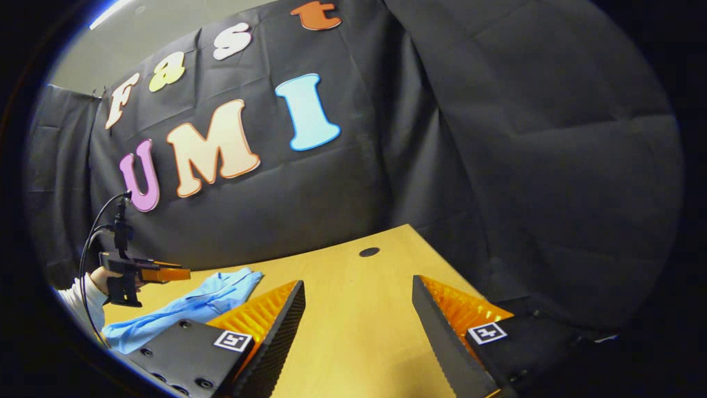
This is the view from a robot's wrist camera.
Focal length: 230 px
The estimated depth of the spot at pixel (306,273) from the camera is 53.6 cm.
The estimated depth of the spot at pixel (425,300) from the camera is 11.6 cm.
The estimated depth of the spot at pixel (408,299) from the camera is 31.4 cm.
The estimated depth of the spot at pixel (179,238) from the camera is 68.4 cm.
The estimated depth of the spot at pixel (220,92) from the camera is 65.7 cm.
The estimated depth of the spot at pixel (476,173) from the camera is 66.9 cm.
